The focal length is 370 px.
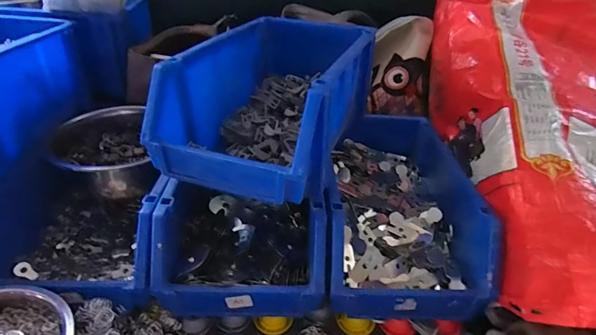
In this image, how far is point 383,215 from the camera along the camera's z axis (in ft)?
1.887

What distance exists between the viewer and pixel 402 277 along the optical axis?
1.618 feet

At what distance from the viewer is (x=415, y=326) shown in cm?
46.2

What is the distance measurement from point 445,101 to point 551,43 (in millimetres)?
212

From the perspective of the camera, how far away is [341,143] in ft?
2.333

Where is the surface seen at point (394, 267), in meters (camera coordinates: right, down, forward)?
(0.130, 0.134, 0.503)

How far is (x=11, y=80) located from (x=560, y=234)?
0.685 meters

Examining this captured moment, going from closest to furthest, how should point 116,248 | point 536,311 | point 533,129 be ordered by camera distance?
point 536,311, point 533,129, point 116,248

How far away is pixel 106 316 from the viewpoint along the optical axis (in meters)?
0.420

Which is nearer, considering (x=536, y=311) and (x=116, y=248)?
(x=536, y=311)

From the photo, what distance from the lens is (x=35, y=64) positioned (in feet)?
1.715

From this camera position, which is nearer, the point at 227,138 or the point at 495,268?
the point at 495,268

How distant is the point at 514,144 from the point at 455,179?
0.103m

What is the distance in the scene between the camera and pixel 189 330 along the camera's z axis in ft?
1.500

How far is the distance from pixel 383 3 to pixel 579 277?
728mm

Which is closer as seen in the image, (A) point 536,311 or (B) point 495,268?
(A) point 536,311

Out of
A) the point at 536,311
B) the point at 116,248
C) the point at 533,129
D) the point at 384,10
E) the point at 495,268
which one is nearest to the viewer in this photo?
the point at 536,311

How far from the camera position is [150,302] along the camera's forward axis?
1.527 feet

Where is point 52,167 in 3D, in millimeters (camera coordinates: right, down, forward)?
(-366, 0, 557)

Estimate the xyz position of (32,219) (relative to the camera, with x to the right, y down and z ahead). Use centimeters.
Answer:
(-36.8, 7.2, 51.8)

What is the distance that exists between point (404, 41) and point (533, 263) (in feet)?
1.484

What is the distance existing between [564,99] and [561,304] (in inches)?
11.36

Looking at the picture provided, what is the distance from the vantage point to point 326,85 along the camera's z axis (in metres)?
0.384
